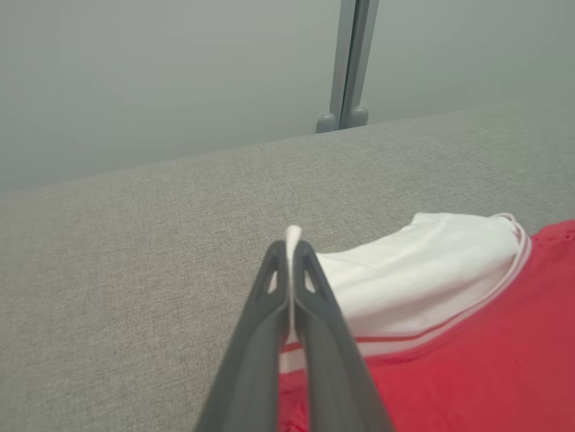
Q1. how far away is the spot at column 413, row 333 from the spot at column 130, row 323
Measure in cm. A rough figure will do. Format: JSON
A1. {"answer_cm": 14}

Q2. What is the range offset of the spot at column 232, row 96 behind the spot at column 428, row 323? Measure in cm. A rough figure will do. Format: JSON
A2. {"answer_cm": 39}

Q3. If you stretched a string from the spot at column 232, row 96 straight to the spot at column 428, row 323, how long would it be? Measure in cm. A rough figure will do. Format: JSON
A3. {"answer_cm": 49}

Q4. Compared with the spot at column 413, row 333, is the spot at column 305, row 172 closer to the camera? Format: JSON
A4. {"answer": false}

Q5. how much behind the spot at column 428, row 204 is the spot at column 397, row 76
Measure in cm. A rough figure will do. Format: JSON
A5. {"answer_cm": 40}

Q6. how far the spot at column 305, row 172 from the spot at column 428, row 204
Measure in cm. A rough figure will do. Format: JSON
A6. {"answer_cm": 10}

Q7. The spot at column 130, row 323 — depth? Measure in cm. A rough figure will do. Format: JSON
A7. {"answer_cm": 17}

